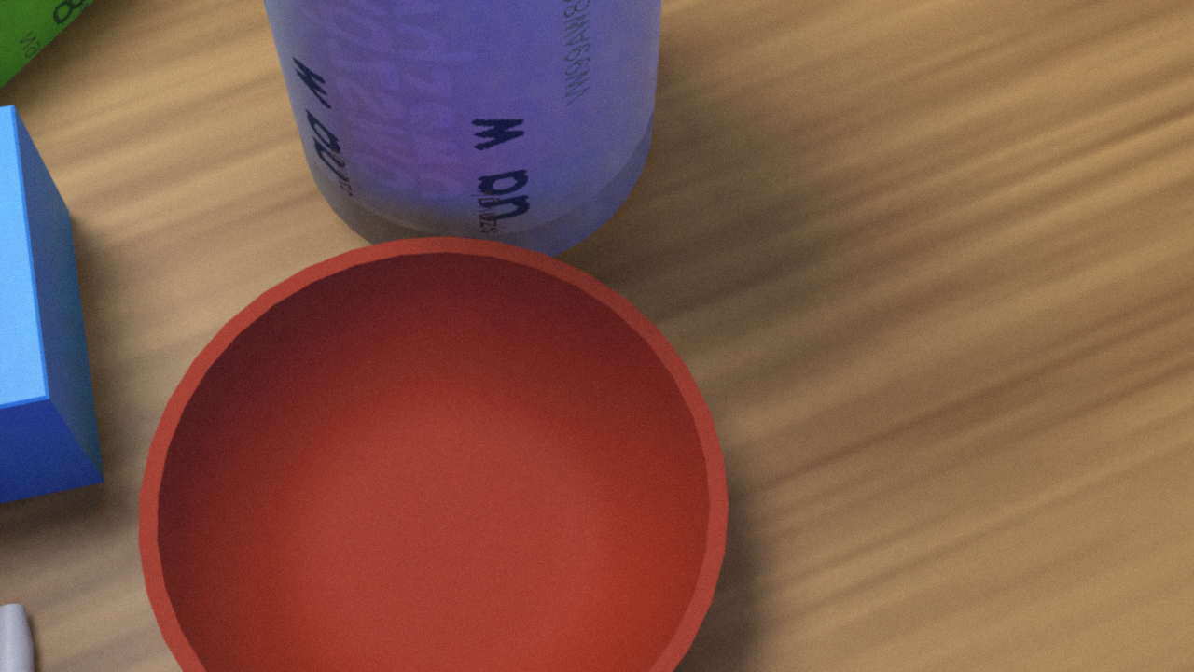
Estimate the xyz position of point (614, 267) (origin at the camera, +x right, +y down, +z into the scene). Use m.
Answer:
(0.003, -0.013, 0.367)

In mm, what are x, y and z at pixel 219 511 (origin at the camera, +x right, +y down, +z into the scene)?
(-64, 30, 331)

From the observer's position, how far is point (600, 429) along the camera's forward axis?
342mm

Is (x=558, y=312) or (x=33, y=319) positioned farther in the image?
(x=558, y=312)

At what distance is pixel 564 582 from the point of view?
0.34 metres

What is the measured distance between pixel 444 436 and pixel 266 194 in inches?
2.44

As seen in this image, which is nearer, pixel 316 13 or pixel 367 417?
pixel 316 13

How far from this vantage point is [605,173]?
352 mm

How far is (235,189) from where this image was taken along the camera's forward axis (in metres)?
0.37

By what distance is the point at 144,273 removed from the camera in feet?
1.20

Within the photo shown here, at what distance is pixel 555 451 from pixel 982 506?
0.251 feet

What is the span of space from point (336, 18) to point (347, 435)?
0.275 ft

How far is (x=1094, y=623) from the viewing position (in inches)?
13.36

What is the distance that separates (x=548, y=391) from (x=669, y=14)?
88mm

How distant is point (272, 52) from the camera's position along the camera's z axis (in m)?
0.39

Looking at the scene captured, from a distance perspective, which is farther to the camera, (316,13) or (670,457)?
(670,457)

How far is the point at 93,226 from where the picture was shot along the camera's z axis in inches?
14.55

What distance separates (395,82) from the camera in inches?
12.04

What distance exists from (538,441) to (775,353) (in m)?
0.05

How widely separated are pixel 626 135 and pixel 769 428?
0.06m

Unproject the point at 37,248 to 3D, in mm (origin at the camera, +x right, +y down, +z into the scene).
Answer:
(-94, -15, 329)
